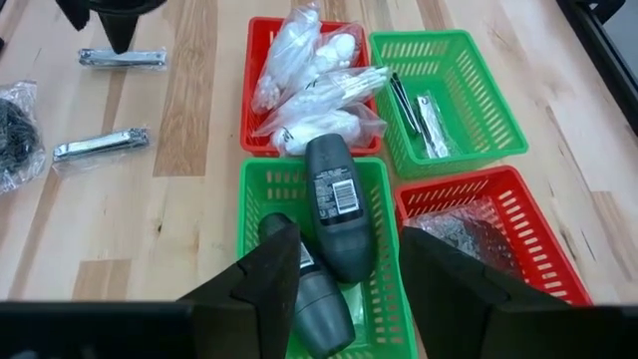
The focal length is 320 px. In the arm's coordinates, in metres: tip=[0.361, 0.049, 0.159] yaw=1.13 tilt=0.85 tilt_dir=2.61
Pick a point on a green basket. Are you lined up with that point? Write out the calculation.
Green basket: pixel (273, 176)
Where the gripper would land if it went straight down: (313, 296)
Error right in the image ≈ -0.033 m
Error up in the image ≈ 0.091 m
Image right, in the arm's axes = (cos(yaw), sin(yaw)) = (cos(1.13), sin(1.13)) = (0.427, 0.904)
Image up, in the arm's axes = (-sin(yaw), cos(yaw)) = (-0.904, 0.427)
Move = error right × image right + error up × image up = -0.033 × (0.427, 0.904) + 0.091 × (-0.904, 0.427) = (-0.096, 0.009) m
New position = tip + move = (0.361, 0.049) + (-0.096, 0.009) = (0.265, 0.058) m
Length of the move = √((-0.096)² + 0.009²) = 0.096 m
Lined up (within 0.02 m)? 0.096 ≥ 0.02, so no
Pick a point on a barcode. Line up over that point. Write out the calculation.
Barcode: pixel (342, 187)
Where the gripper would land if it went straight down: (313, 296)
Error right in the image ≈ 0.017 m
Error up in the image ≈ 0.069 m
Image right, in the arm's axes = (cos(yaw), sin(yaw)) = (cos(1.13), sin(1.13)) = (0.427, 0.904)
Image up, in the arm's axes = (-sin(yaw), cos(yaw)) = (-0.904, 0.427)
Move = error right × image right + error up × image up = 0.017 × (0.427, 0.904) + 0.069 × (-0.904, 0.427) = (-0.055, 0.045) m
New position = tip + move = (0.361, 0.049) + (-0.055, 0.045) = (0.306, 0.094) m
Length of the move = √((-0.055)² + 0.045²) = 0.071 m
Lined up before moving (within 0.02 m)? 0.071 ≥ 0.02, so no
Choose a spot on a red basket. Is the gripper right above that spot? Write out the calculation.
Red basket: pixel (264, 26)
Where the gripper would land if it went straight down: (313, 296)
Error right in the image ≈ -0.053 m
Error up in the image ≈ 0.251 m
Image right, in the arm's axes = (cos(yaw), sin(yaw)) = (cos(1.13), sin(1.13)) = (0.427, 0.904)
Image up, in the arm's axes = (-sin(yaw), cos(yaw)) = (-0.904, 0.427)
Move = error right × image right + error up × image up = -0.053 × (0.427, 0.904) + 0.251 × (-0.904, 0.427) = (-0.250, 0.059) m
New position = tip + move = (0.361, 0.049) + (-0.250, 0.059) = (0.111, 0.108) m
Length of the move = √((-0.250)² + 0.059²) = 0.257 m
Lined up (within 0.02 m)? 0.257 ≥ 0.02, so no
